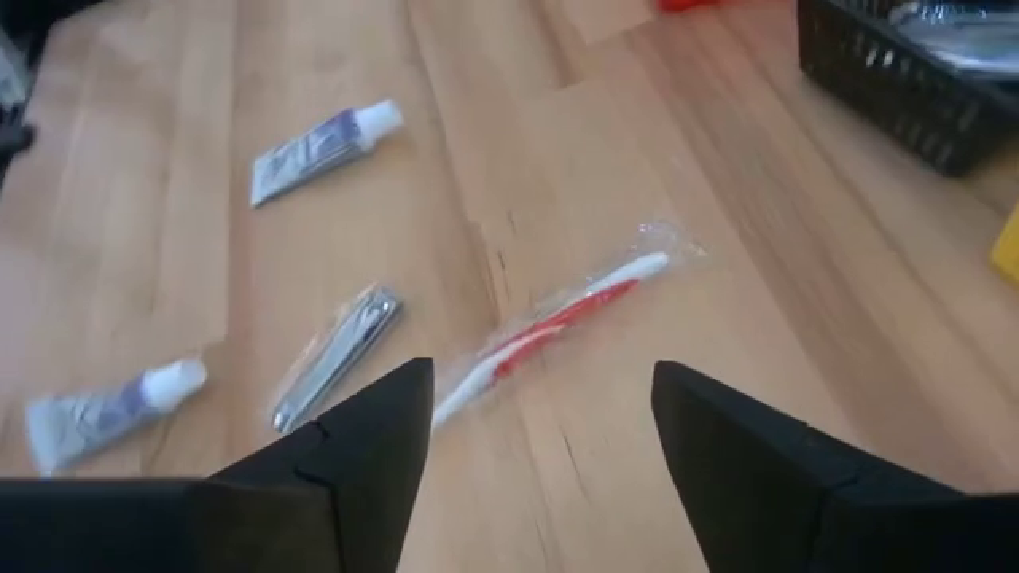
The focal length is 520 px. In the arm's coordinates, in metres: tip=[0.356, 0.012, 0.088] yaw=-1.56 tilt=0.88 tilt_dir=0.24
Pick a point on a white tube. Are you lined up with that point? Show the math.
White tube: pixel (75, 422)
Spot straight below the gripper: (604, 460)
Gap right in the image ≈ -0.246 m
Gap up in the image ≈ 0.024 m
Image right, in the arm's axes = (cos(yaw), sin(yaw)) = (cos(-1.56), sin(-1.56)) = (0.011, -1.000)
Image up, in the arm's axes = (-sin(yaw), cos(yaw)) = (1.000, 0.011)
Move = gap right · image right + gap up · image up = -0.246 · (0.011, -1.000) + 0.024 · (1.000, 0.011) = (0.021, 0.246) m
Goal = tip + move = (0.356, 0.012) + (0.021, 0.246) = (0.377, 0.258) m
Distance to move = √(0.021² + 0.246²) = 0.247 m
Lined up (within 0.02 m)? 0.247 ≥ 0.02, so no
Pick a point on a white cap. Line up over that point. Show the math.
White cap: pixel (175, 381)
Spot straight below the gripper: (604, 460)
Gap right in the image ≈ -0.192 m
Gap up in the image ≈ 0.039 m
Image right, in the arm's axes = (cos(yaw), sin(yaw)) = (cos(-1.56), sin(-1.56)) = (0.011, -1.000)
Image up, in the arm's axes = (-sin(yaw), cos(yaw)) = (1.000, 0.011)
Move = gap right · image right + gap up · image up = -0.192 · (0.011, -1.000) + 0.039 · (1.000, 0.011) = (0.037, 0.192) m
Goal = tip + move = (0.356, 0.012) + (0.037, 0.192) = (0.393, 0.204) m
Distance to move = √(0.037² + 0.192²) = 0.196 m
Lined up already (within 0.02 m)? 0.196 ≥ 0.02, so no
